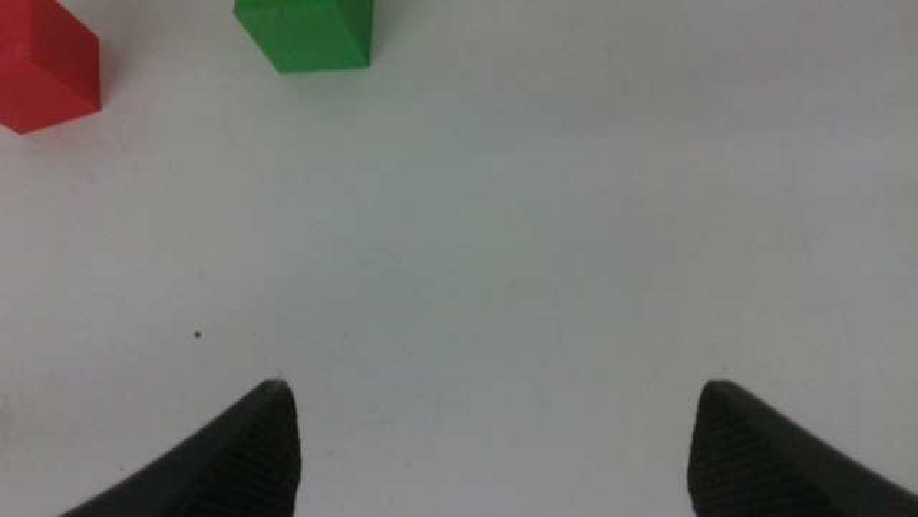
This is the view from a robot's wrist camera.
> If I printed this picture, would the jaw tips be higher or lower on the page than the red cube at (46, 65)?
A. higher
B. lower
B. lower
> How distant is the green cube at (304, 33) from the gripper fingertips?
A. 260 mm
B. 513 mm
A. 260 mm
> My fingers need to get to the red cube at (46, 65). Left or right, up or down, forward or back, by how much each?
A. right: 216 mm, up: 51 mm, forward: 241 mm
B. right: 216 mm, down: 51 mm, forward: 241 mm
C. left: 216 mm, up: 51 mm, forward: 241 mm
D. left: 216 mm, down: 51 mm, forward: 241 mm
C. left: 216 mm, up: 51 mm, forward: 241 mm
